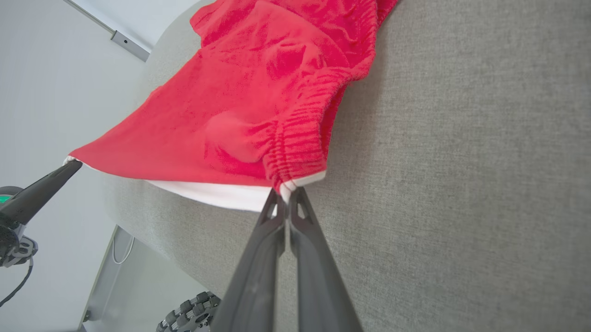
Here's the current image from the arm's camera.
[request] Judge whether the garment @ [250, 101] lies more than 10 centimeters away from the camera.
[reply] yes
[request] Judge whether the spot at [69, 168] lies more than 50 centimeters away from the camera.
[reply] no
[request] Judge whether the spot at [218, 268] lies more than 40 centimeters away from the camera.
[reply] no
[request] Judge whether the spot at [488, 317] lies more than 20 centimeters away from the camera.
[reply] no
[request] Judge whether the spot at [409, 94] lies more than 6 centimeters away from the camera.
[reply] yes
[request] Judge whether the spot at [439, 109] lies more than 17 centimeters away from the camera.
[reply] no
